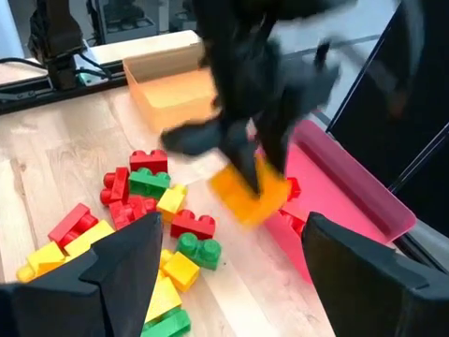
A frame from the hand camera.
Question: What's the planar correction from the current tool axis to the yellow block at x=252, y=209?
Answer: right by 0.036 metres, down by 0.089 metres

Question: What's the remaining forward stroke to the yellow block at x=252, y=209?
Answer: 0.179 metres

